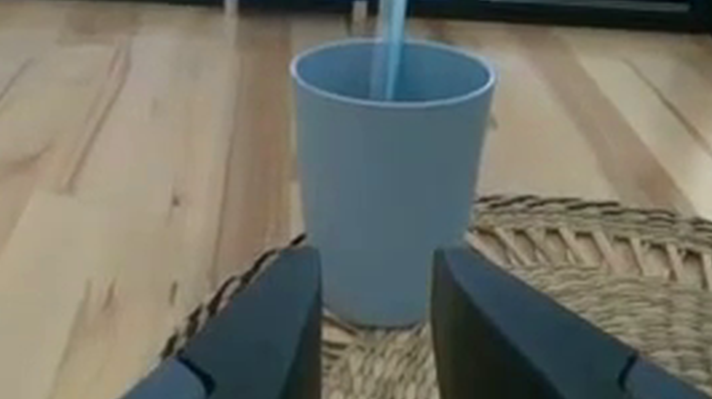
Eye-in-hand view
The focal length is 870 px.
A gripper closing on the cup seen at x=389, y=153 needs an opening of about 7cm.
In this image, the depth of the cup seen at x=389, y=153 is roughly 32cm.
